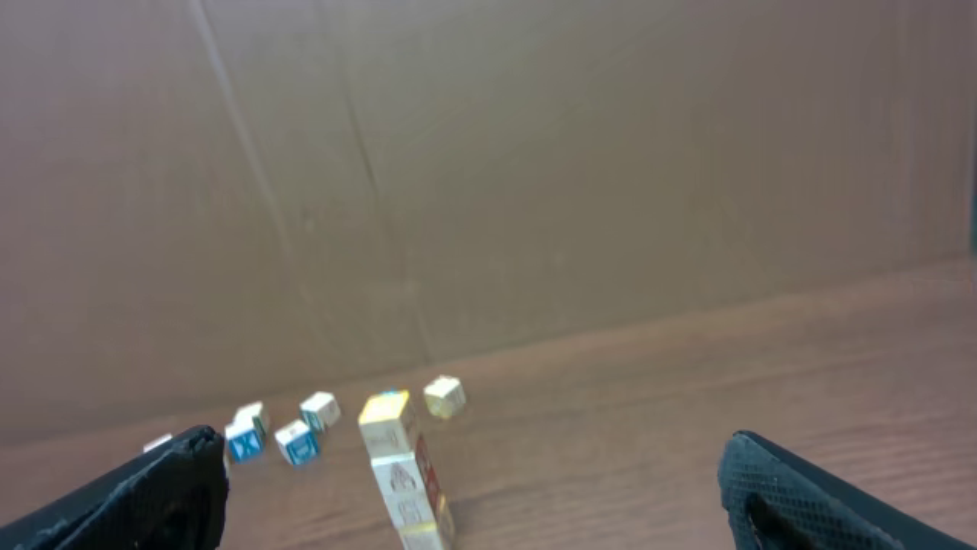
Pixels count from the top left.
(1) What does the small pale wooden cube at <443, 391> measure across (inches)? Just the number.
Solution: 1.6
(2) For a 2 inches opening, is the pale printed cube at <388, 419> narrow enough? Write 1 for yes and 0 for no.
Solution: 1
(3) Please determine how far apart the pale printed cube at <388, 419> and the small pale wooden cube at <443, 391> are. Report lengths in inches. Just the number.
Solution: 7.9
